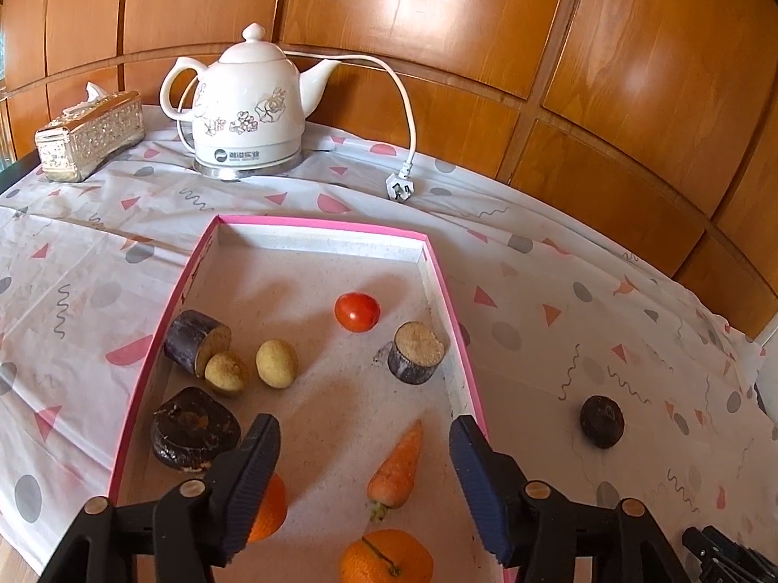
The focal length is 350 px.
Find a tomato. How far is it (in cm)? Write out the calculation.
Location: (357, 312)
Endpoints: (333, 312), (381, 312)
Apparent size = 381 - 333 = 48 px
Real size ≈ 3.2 cm
Distance = focal length * real size / apparent size = 350 * 3.2 / 48 = 23.3 cm
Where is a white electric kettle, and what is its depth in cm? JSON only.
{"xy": [248, 106], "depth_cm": 31.8}
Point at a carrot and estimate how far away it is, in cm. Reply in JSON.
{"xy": [397, 469], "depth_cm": 16.5}
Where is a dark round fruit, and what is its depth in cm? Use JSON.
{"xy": [192, 435], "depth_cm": 14.6}
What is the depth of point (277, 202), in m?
0.34
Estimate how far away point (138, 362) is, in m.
0.20
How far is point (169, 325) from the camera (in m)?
0.20
